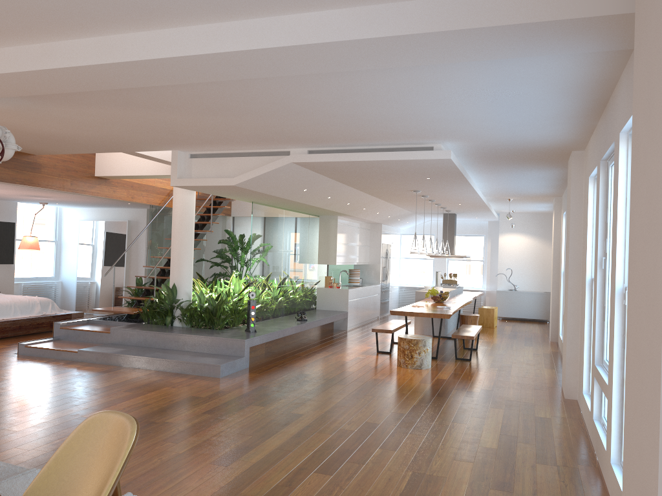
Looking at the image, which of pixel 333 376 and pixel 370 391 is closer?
pixel 370 391

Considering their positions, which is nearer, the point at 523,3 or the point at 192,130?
the point at 523,3

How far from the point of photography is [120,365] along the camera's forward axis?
7158 mm

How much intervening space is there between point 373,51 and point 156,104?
2393mm

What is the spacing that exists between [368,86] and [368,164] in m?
2.40

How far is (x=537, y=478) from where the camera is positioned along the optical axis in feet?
12.8

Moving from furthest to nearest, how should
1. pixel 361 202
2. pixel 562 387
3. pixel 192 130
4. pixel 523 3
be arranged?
pixel 361 202 > pixel 562 387 > pixel 192 130 > pixel 523 3

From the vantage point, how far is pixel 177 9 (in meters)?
3.14

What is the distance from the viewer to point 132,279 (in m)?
12.5

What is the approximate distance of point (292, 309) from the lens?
10434mm

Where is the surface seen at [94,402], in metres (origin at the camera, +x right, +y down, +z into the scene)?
(-2.26, 1.47, 5.48)

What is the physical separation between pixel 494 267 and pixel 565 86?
11.7 metres

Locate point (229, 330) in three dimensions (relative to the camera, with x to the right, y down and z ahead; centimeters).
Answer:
(-141, 116, 801)

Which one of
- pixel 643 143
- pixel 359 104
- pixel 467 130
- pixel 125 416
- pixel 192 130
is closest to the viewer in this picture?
pixel 643 143

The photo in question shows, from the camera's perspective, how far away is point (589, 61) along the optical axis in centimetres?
346

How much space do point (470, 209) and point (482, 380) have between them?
5561mm

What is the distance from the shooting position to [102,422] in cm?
260

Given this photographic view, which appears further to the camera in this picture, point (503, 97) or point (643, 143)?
point (503, 97)

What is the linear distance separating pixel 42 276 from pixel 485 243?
430 inches

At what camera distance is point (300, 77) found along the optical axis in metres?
3.98

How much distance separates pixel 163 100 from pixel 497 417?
413 centimetres

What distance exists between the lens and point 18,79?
13.1 feet

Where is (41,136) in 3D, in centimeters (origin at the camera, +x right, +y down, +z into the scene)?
(-326, -126, 646)
